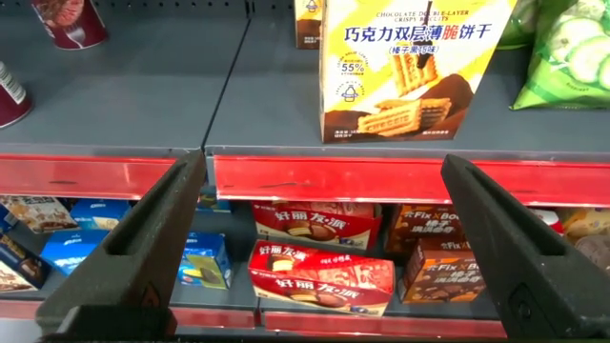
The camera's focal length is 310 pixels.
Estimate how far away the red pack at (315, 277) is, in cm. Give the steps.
Actual span ≈ 24.2 cm
Endpoints: (248, 267), (392, 290)
Apparent span = √((392 − 248)² + (290 − 267)²) = 146 px
Depth = focal length × actual span / apparent span = 310 × 24.2 / 146 = 51.4 cm
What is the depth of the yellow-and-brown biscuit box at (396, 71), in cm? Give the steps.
Actual span ≈ 12.2 cm
Endpoints: (320, 71), (484, 71)
Apparent span = 484 − 320 = 164 px
Depth = focal length × actual span / apparent span = 310 × 12.2 / 164 = 23.1 cm
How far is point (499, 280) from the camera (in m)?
0.087
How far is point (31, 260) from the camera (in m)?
0.583
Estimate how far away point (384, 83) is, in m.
0.236
